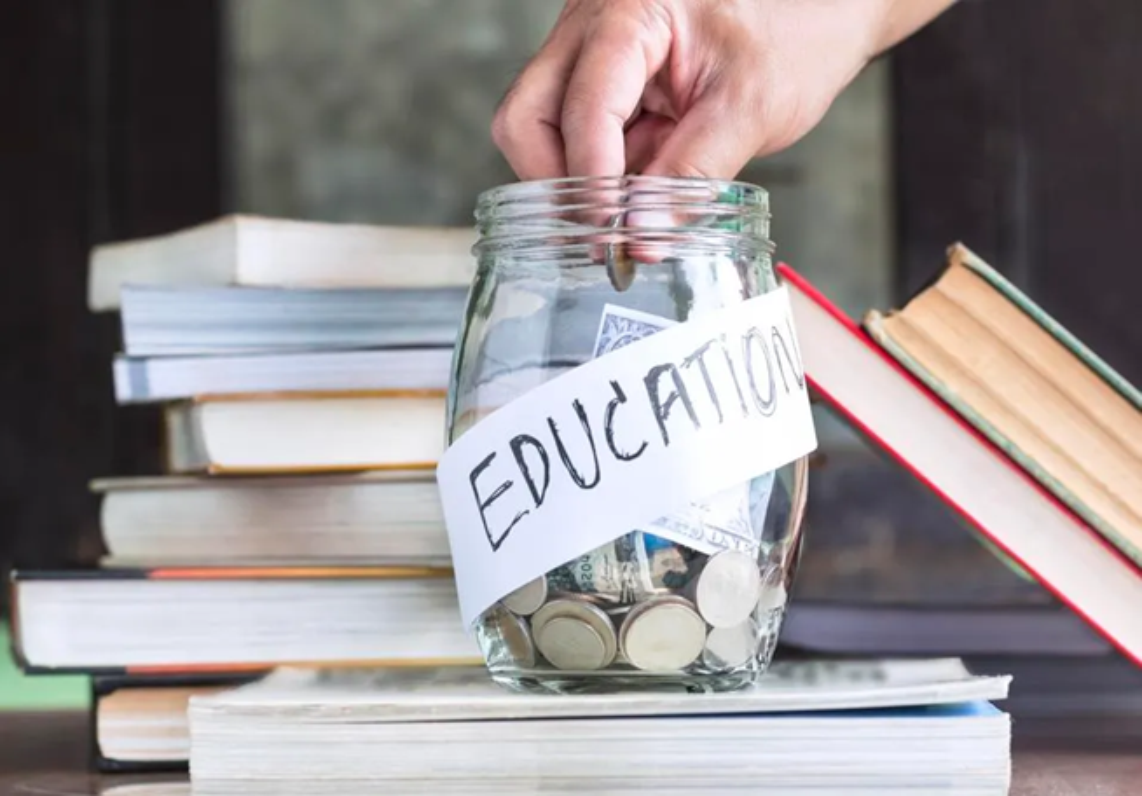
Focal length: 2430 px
- Which sits further from the lens, the white book near x=283, y=257 or the book near x=608, y=730?
= white book
- Which sits further from the lens, point x=365, y=374 or the glass jar near x=559, y=334?
= point x=365, y=374
- What's the camera's distance to the silver coin near x=662, y=636? Measure in cm. Number only.
= 66
- Camera distance of point x=891, y=432? Measure in cm. Number only.
= 74
- Checking: how far is point x=982, y=466 from my camera right now? Measure in cm. Number only.
= 74
- how about point x=905, y=386, is it farther than 200 centimeters from the camera
= no
- What distance is there between the book near x=608, y=730 and the silver coin near x=662, y=636? Measure in cm. Number only.
= 3
